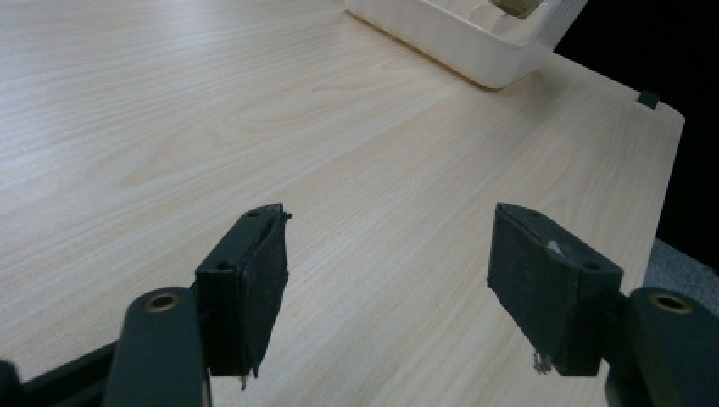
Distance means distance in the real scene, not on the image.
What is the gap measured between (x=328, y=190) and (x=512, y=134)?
0.18m

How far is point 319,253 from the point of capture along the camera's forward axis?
19.2 centimetres

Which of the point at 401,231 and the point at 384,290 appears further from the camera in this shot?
the point at 401,231

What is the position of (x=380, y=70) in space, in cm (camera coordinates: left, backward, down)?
(-2.0, -34.9, -12.7)

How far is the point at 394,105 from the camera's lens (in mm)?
308

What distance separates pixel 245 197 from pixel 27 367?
0.368ft

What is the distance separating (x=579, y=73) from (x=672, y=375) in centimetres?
49.7

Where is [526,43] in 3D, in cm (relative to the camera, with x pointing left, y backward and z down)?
(-14.7, -32.3, -14.2)

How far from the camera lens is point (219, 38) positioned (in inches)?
12.98

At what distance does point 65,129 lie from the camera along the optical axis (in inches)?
8.46

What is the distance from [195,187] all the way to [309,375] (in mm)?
120

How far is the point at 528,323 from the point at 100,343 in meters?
0.15

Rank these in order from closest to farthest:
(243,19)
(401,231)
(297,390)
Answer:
1. (297,390)
2. (401,231)
3. (243,19)

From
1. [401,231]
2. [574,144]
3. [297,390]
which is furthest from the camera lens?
[574,144]

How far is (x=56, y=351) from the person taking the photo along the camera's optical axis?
137 mm

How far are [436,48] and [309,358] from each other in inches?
12.71

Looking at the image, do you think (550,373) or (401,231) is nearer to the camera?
(550,373)

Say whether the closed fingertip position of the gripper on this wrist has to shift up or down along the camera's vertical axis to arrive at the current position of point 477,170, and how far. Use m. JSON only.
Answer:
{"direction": "up", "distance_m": 0.032}

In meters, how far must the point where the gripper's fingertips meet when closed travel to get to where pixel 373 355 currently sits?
0.08

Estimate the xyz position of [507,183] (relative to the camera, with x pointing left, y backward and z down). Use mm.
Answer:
(-108, -267, -14)

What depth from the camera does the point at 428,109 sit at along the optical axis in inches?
12.49

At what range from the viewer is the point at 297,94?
0.957 ft

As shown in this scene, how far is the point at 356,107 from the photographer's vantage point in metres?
0.29

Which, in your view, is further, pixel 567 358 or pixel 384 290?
pixel 384 290

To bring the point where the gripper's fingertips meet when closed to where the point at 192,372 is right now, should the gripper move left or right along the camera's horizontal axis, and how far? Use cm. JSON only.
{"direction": "left", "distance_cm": 3.3}

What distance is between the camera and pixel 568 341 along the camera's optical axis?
0.07 m

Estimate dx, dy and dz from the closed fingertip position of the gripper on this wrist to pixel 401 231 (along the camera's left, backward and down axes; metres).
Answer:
(-0.014, -0.100, 0.009)
